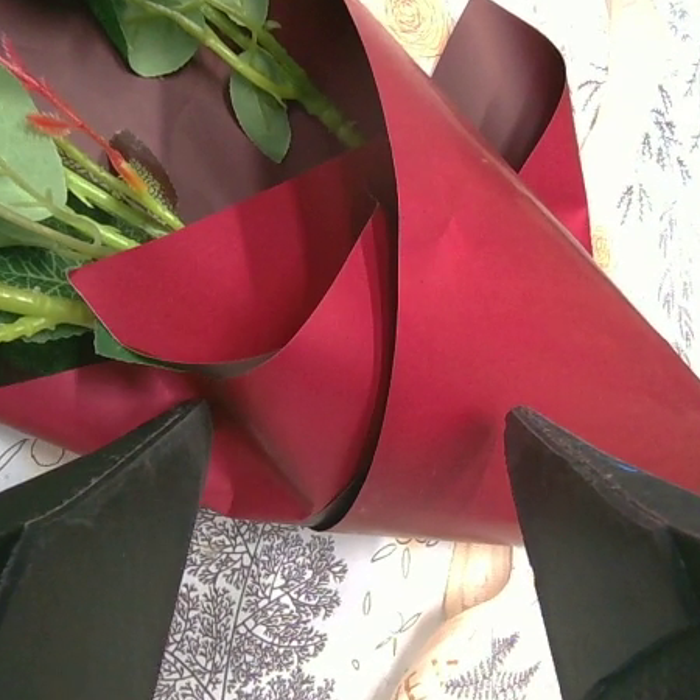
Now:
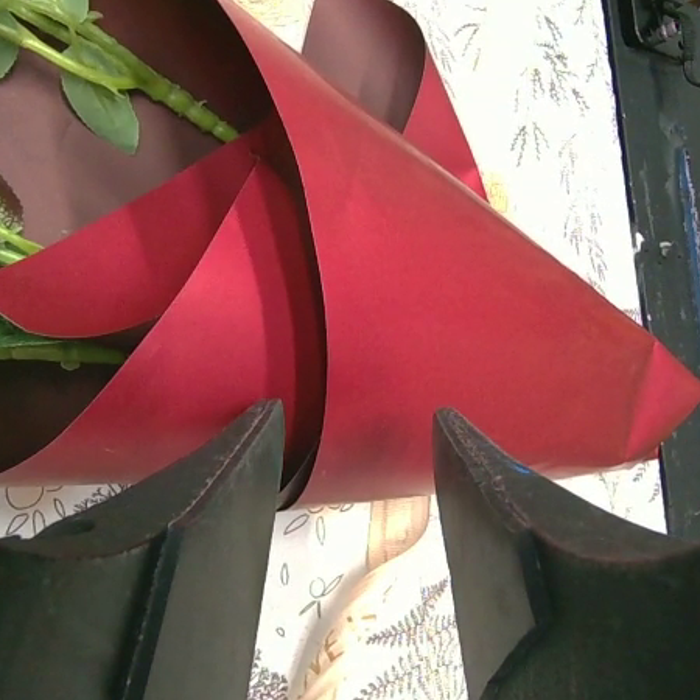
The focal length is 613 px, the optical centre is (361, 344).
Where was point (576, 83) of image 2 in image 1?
[681, 152]
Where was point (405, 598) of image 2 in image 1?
[475, 648]
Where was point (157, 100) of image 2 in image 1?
[312, 114]
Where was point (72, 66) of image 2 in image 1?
[245, 70]
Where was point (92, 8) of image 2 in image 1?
[271, 17]
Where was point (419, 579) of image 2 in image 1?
[491, 631]
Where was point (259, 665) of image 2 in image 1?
[331, 696]
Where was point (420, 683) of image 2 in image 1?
out of view
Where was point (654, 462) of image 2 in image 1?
out of view
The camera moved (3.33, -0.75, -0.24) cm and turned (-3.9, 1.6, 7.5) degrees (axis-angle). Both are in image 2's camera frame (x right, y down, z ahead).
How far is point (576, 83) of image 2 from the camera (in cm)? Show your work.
Match in image 1: (681, 152)
Lens distortion: small
Without the rotation = (681, 152) rotated by (3.9, -1.6, -7.5) degrees = (637, 68)
Shift in x = 637 − 576 = 61 px
Pixels from centre = 637 − 361 = 276 px
Depth = (focal length × move right − pixels from centre × move ahead) ÷ shift = (613 × 3.33 − 276 × (-0.24)) ÷ 61 = (2041.29 − (-66.24)) ÷ 61 = 2107.53 ÷ 61 = 34.5 cm
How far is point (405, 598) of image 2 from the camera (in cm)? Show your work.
Match in image 1: (475, 648)
Lens distortion: small
Without the rotation = (475, 648) rotated by (3.9, -1.6, -7.5) degrees = (489, 581)
Shift in x = 489 − 405 = 84 px
Pixels from centre = 489 − 361 = 128 px
Depth = (focal length × move right − pixels from centre × move ahead) ÷ shift = (613 × 3.33 − 128 × (-0.24)) ÷ 84 = (2041.29 − (-30.72)) ÷ 84 = 2072.01 ÷ 84 = 24.7 cm
